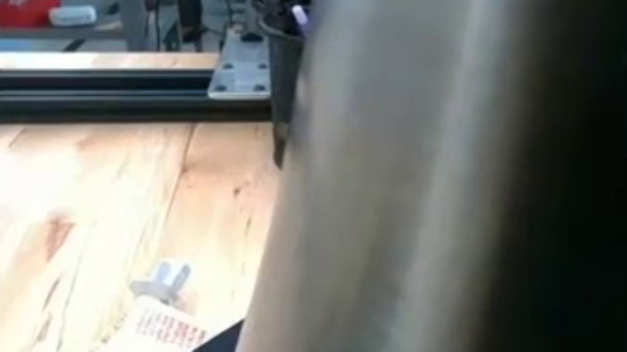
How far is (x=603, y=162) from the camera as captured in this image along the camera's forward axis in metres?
0.045

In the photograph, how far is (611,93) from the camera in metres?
0.044

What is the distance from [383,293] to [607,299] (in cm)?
2.0

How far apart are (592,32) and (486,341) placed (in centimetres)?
2.7

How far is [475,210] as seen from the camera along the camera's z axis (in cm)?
4.9

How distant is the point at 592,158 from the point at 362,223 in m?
0.021

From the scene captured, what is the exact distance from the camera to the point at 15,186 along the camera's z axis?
0.340 metres

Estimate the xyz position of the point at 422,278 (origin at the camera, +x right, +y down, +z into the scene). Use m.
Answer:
(0.010, 0.009, 0.052)

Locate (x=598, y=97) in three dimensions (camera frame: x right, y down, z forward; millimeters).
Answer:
(22, -6, 45)

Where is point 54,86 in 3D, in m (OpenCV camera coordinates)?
(-0.175, -0.060, 0.444)

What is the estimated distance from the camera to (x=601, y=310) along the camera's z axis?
4.7 centimetres

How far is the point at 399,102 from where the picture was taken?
0.174 ft

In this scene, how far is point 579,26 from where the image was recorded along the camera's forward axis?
45 mm

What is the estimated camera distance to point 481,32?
0.157 feet

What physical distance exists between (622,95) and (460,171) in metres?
0.014

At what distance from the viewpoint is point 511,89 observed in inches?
1.87
